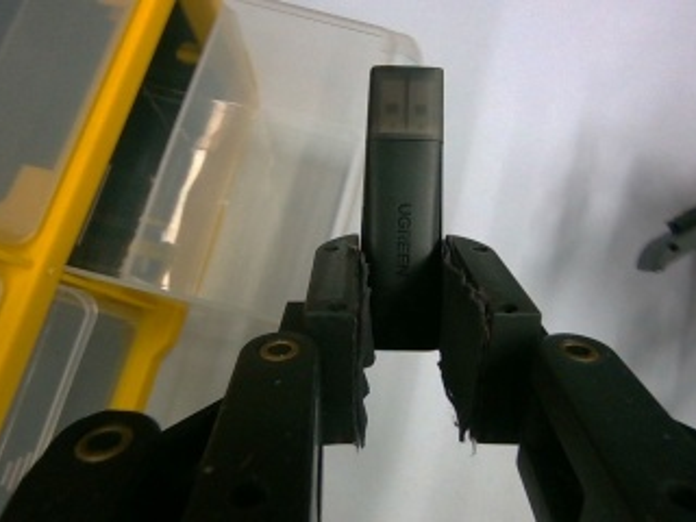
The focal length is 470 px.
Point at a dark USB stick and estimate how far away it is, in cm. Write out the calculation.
Location: (403, 181)
Edge pixels: (400, 349), (403, 68)
Apparent size = √((403 − 400)² + (349 − 68)²) = 281 px
Real size ≈ 5.4 cm
Depth = focal length × real size ÷ apparent size = 470 × 5.4 ÷ 281 = 9.0 cm
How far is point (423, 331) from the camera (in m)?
0.09
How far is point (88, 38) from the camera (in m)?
0.15
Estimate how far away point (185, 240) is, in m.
0.22
